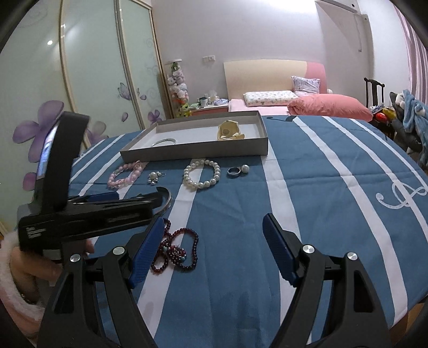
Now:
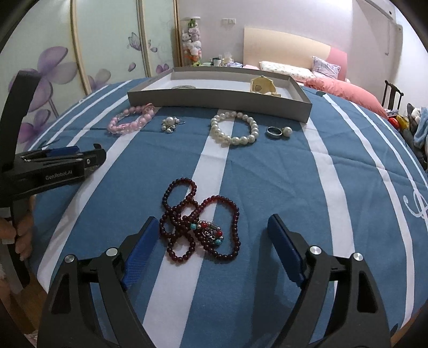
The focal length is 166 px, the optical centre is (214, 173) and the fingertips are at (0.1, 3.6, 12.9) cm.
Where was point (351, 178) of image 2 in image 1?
[306, 196]
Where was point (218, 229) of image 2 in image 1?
[182, 250]
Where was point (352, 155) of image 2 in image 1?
[311, 173]
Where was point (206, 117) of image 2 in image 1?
[181, 167]
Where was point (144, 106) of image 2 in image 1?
[134, 163]
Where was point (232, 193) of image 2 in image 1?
[195, 225]
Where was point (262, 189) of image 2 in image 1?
[218, 220]
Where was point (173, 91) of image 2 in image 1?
[155, 149]
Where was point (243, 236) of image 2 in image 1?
[201, 254]
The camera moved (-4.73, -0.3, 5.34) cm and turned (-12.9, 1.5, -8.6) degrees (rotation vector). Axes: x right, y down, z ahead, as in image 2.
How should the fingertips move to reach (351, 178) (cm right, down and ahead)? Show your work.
Match in image 1: (306, 196)
Lens distortion: too large to triangulate
Depth by eye: about 14.2 cm
Right of the camera: about 15.8 cm
Down from the camera: about 0.6 cm
Offset = (right, down, depth) - fingertips = (15.8, 0.6, 14.2) - (0.1, 3.6, 12.9) = (15.7, -3.0, 1.3) cm
Between the fingers? no
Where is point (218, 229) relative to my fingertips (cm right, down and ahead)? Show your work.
Match in image 1: (182, 250)
Lens distortion: too large to triangulate
Depth by eye: about 11.0 cm
Right of the camera: about 0.3 cm
Down from the camera: about 3.9 cm
Offset = (right, down, depth) - fingertips = (0.3, 3.9, 11.0) - (0.1, 3.6, 12.9) = (0.2, 0.3, -1.9) cm
Between the fingers? yes
